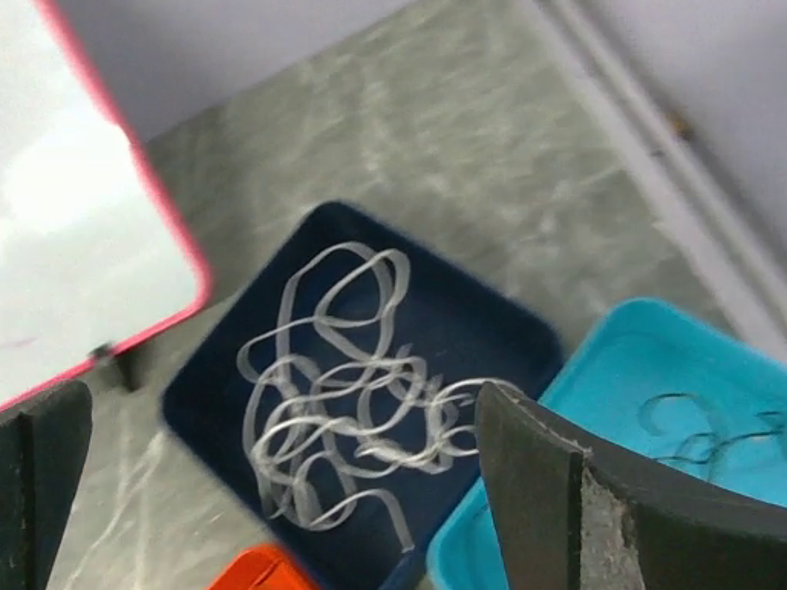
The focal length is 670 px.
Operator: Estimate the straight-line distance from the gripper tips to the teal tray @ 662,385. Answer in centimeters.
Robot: 30.1 cm
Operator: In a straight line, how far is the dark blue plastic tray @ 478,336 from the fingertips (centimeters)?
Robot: 29.1 cm
